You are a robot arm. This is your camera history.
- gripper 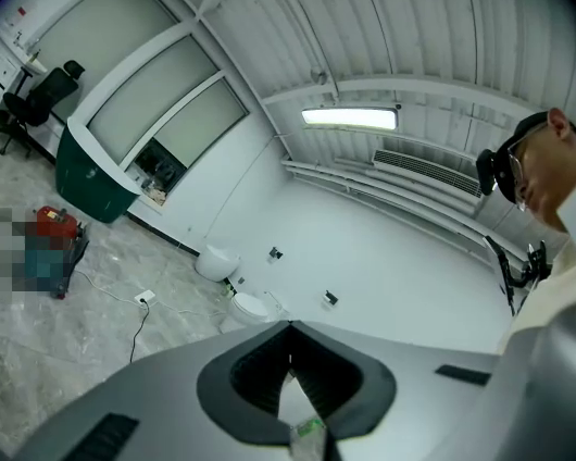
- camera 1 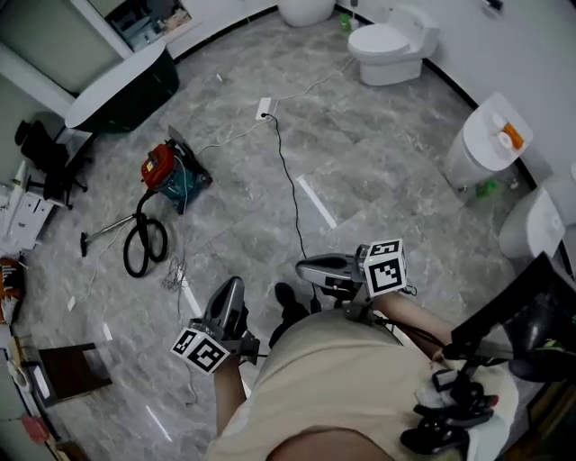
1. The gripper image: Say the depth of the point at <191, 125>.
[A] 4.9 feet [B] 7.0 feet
[B] 7.0 feet
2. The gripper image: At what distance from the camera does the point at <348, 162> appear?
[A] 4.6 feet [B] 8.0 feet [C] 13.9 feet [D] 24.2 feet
[B] 8.0 feet
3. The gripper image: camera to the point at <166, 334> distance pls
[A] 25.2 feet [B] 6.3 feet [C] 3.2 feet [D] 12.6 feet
[C] 3.2 feet
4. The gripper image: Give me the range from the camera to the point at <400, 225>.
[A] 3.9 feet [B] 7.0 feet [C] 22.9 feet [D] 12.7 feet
[B] 7.0 feet
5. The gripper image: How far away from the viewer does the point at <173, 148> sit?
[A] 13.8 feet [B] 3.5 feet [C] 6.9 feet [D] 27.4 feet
[C] 6.9 feet
